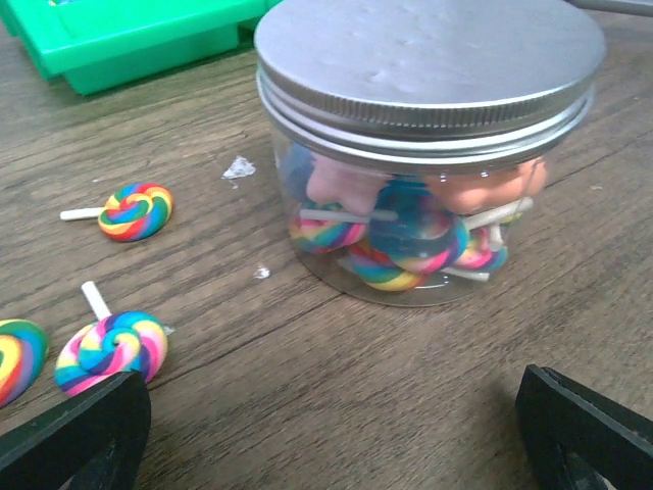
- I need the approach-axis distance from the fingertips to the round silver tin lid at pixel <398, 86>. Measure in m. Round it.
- 0.01m
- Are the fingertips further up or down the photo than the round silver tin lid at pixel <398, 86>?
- Down
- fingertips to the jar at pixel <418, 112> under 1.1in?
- No
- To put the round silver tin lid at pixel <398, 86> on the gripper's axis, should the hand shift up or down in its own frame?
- Up
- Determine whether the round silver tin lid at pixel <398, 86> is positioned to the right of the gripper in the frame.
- Yes
